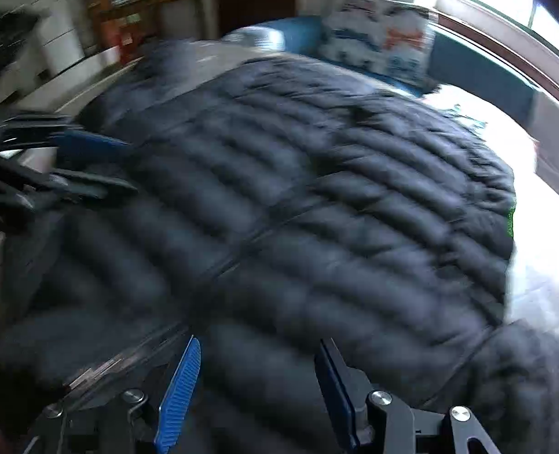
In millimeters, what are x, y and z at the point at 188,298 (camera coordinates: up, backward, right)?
(-40, -151, -52)

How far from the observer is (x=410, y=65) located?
1108mm

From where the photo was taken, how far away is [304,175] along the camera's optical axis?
0.216 meters

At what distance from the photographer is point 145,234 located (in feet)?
0.562

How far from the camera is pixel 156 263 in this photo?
160mm

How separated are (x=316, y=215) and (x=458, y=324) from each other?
0.118m

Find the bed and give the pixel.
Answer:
[551,272]

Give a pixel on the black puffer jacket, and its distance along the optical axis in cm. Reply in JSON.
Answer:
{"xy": [300, 207], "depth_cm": 19.2}

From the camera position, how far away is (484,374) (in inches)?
4.51

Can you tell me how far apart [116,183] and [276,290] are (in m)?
0.144

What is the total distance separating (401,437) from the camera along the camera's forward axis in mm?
49

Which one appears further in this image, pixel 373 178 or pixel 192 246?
pixel 373 178

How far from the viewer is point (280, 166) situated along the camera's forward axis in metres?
0.218

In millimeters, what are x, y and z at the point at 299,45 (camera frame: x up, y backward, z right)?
(910, -1188, 116)

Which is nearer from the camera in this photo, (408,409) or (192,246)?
(408,409)

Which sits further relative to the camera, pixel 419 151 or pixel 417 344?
pixel 419 151

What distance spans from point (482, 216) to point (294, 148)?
0.175 m

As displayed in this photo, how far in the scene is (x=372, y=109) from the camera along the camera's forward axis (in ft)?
0.934

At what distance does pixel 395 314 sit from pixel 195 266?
0.120 m
